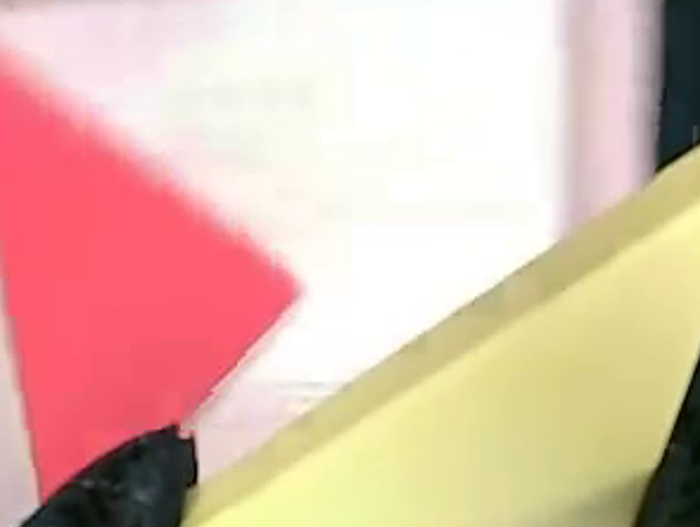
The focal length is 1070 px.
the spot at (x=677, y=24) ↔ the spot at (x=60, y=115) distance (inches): 4.3
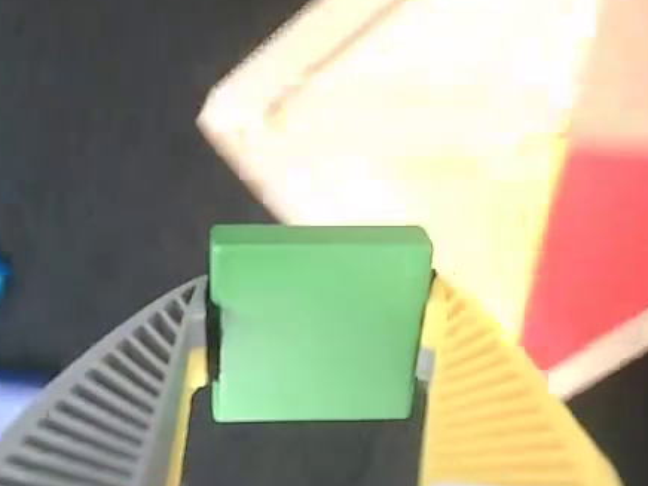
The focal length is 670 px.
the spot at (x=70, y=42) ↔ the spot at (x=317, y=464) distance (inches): 5.3
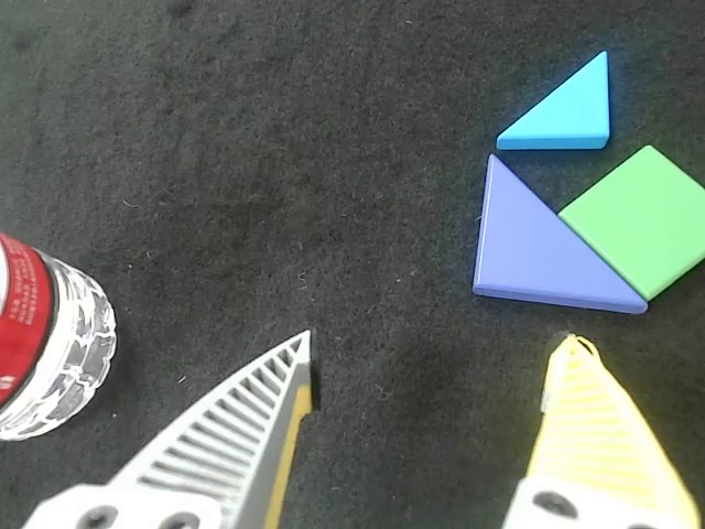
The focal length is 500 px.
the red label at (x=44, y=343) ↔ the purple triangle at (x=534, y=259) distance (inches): 5.6
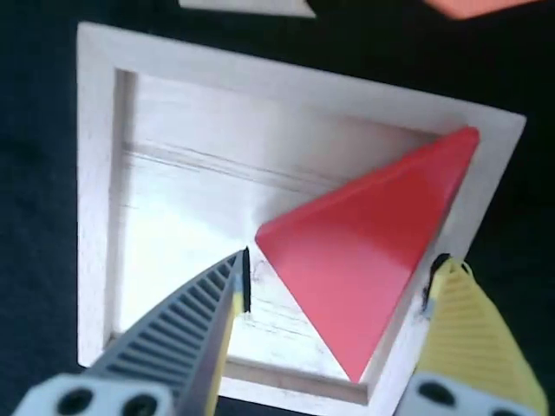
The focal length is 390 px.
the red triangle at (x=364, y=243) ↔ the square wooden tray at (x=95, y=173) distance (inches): 3.2
